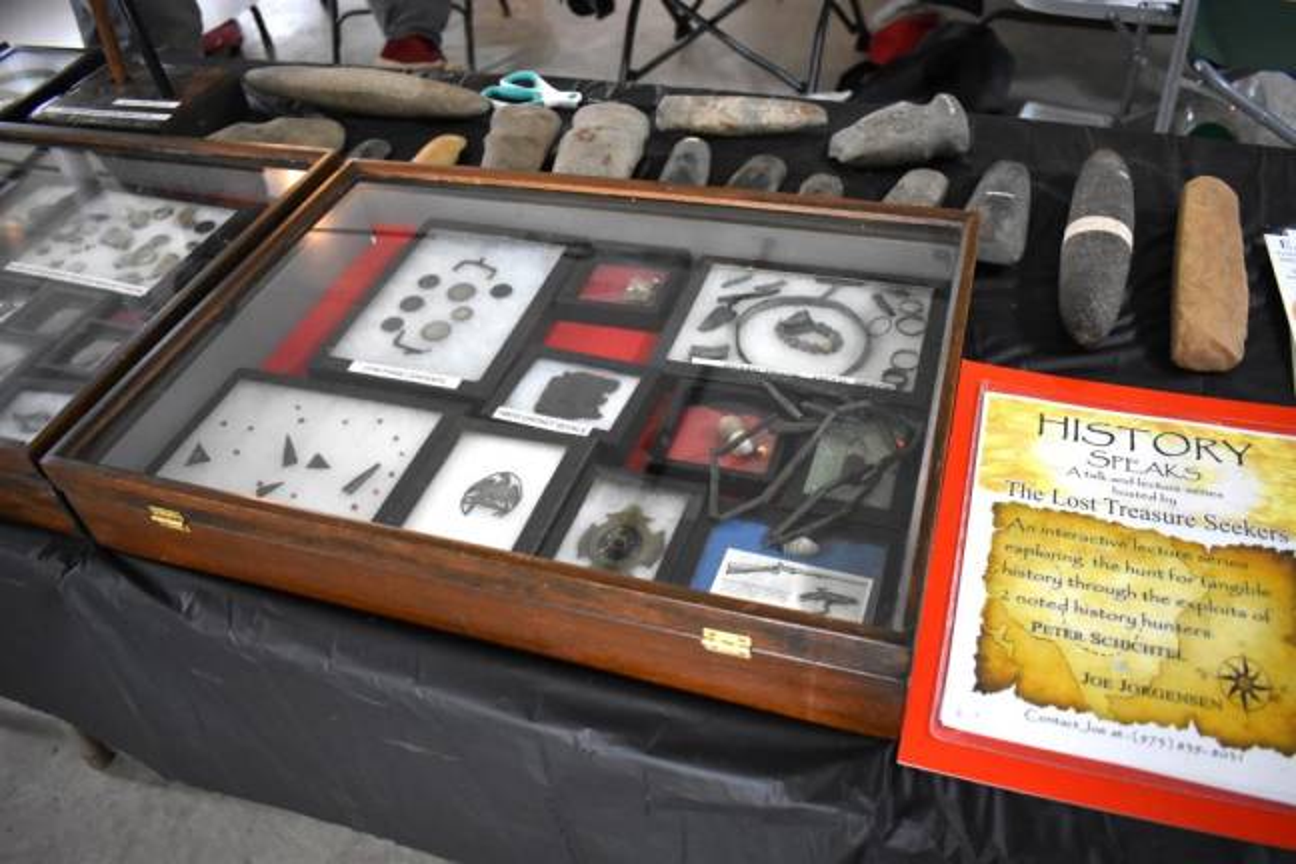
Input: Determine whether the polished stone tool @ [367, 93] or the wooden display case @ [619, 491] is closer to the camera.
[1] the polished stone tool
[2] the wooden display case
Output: 2
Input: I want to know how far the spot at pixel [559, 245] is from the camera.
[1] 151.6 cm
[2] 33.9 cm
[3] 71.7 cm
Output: 1
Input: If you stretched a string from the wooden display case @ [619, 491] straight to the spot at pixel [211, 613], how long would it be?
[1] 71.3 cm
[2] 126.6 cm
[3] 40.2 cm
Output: 3
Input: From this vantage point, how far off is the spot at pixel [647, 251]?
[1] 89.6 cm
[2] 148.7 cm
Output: 2
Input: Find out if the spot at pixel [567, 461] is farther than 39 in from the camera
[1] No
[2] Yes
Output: 2
